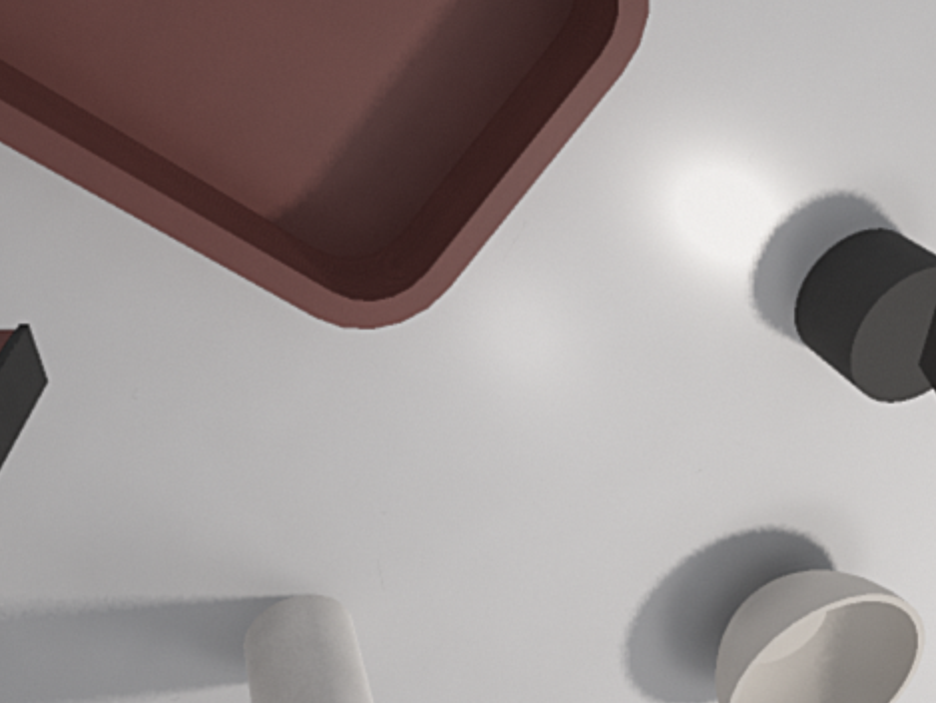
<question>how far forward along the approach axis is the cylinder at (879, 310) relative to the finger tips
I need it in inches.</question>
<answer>Approximately 5.4in</answer>
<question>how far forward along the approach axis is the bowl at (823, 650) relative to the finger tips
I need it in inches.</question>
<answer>Approximately 5.6in</answer>
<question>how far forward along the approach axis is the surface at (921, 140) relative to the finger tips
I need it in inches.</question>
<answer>Approximately 7.0in</answer>
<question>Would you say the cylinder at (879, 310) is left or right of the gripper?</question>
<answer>Right</answer>
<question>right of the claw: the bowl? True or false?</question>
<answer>True</answer>
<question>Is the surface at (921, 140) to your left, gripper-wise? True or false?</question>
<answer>False</answer>
